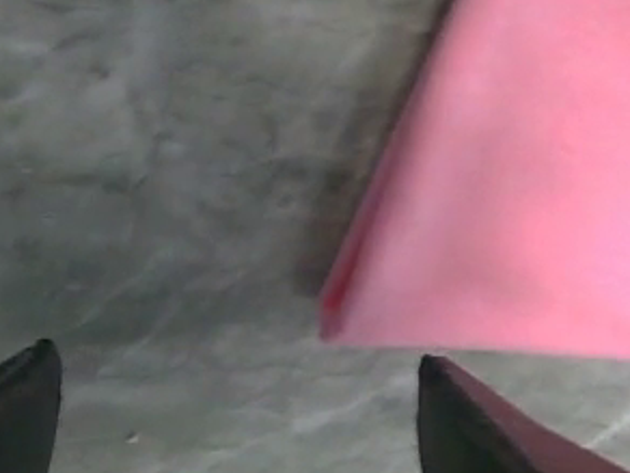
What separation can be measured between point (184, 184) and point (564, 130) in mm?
75

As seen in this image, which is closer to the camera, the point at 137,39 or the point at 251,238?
the point at 137,39

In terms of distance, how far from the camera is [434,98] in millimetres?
155

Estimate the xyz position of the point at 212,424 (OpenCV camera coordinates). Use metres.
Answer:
(-0.023, 0.043, 0.190)

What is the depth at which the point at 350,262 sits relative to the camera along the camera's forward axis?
172mm

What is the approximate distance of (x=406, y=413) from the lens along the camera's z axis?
8.26 inches

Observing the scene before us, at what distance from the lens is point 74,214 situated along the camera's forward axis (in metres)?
0.152

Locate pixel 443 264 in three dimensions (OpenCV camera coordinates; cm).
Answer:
(2.6, 0.6, 17.5)

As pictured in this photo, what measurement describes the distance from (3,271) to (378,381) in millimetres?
91

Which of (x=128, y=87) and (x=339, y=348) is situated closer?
(x=128, y=87)

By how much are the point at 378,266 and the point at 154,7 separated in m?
0.066

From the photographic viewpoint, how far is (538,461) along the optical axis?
0.096 m

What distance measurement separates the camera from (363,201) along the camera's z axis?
6.74 inches

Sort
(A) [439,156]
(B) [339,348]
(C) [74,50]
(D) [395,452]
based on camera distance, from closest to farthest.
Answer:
(C) [74,50], (A) [439,156], (B) [339,348], (D) [395,452]

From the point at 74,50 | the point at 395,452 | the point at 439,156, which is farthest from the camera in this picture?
the point at 395,452

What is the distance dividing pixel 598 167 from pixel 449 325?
0.045 m

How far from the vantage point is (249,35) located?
146 millimetres

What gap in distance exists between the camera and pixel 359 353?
194 millimetres

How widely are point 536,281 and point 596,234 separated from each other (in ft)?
0.054

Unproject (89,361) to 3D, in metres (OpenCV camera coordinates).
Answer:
(-0.046, 0.026, 0.170)

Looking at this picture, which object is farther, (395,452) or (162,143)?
(395,452)

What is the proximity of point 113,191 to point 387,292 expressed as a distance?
2.31 inches

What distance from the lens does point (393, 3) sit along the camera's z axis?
0.498 ft
